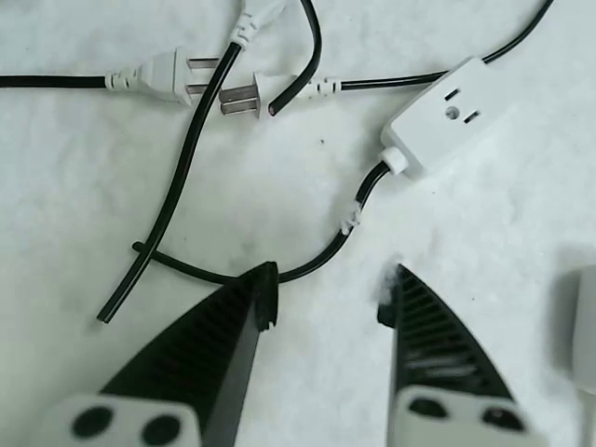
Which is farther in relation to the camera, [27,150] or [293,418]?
[27,150]

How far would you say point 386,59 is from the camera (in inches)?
7.84

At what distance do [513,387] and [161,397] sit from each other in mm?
145

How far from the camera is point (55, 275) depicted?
17.8 cm

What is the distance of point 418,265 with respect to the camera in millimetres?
178

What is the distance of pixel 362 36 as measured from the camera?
20.2 cm

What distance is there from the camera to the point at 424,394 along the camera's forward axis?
0.257 feet

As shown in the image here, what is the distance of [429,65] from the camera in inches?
7.80

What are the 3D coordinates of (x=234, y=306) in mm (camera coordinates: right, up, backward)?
(-20, -23, -115)

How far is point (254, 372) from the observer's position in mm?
169

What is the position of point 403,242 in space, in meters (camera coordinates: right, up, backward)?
(0.042, -0.008, -0.180)

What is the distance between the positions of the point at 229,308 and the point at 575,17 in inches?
8.47

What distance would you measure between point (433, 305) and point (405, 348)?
0.86 inches

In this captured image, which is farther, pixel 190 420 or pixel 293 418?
pixel 293 418

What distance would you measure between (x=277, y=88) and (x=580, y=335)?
159 mm

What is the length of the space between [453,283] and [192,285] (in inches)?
4.31

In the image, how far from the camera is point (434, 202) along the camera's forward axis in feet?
0.604

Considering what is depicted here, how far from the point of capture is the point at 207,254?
0.179 m

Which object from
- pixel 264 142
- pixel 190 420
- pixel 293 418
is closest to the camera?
pixel 190 420

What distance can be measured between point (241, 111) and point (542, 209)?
0.139m

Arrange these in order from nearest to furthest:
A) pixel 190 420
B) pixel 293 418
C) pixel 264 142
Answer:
pixel 190 420 < pixel 293 418 < pixel 264 142

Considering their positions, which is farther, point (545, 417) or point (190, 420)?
point (545, 417)

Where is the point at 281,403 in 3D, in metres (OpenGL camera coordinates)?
(-0.010, -0.071, -0.166)
